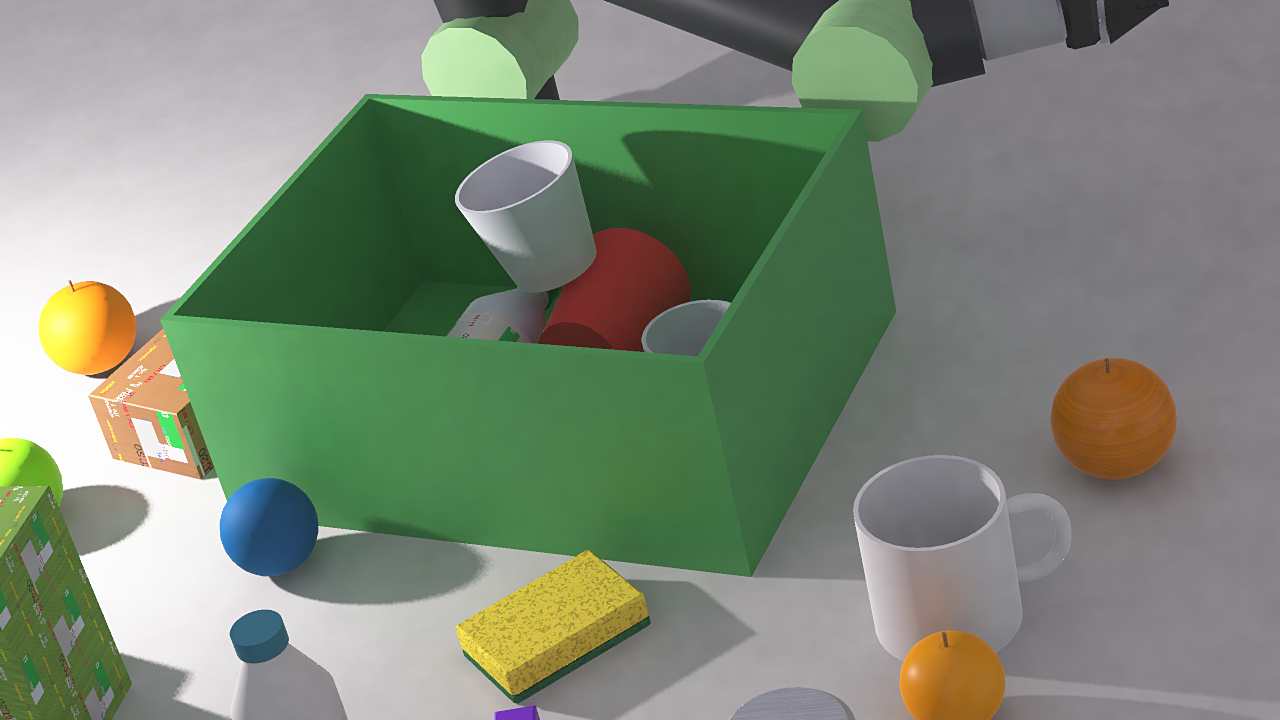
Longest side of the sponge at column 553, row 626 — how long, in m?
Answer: Roughly 0.11 m
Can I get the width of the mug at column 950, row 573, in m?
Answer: Roughly 0.13 m
